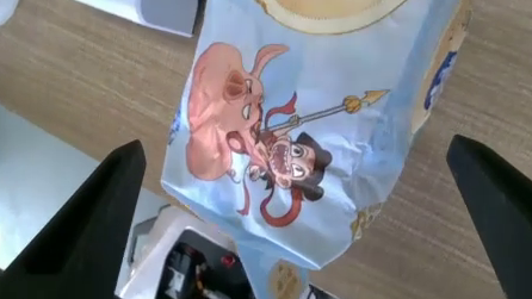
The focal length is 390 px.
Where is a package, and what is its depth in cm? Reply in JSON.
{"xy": [328, 47], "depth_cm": 11.0}
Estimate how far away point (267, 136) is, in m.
0.122
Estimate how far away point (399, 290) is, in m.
0.228
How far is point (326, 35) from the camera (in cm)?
10.9
